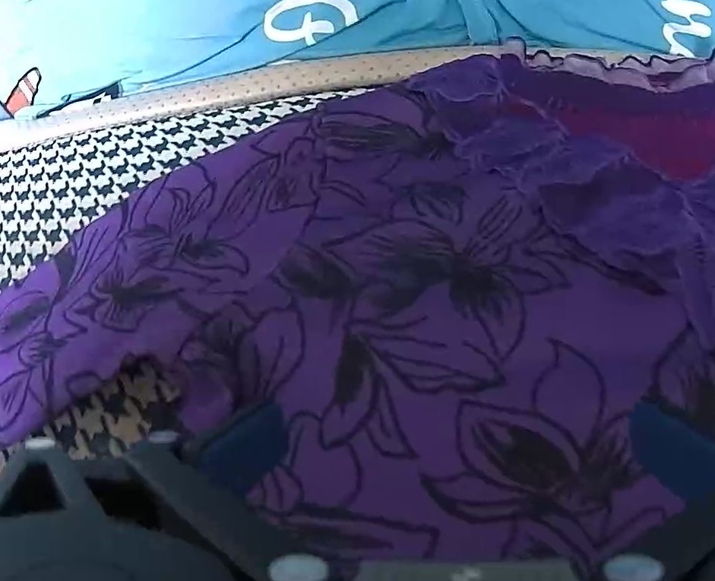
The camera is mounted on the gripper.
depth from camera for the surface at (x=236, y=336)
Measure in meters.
0.233 meters or so.
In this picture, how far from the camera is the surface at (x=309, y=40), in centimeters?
The surface at (x=309, y=40) sits about 41.1 centimeters away.
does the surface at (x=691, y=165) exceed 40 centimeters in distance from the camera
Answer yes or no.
No.
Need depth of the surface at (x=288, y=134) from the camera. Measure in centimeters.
Somewhere near 32.6 centimeters.
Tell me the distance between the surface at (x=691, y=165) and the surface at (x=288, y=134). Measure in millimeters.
Around 229 millimeters.
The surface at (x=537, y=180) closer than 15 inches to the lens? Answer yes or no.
Yes.
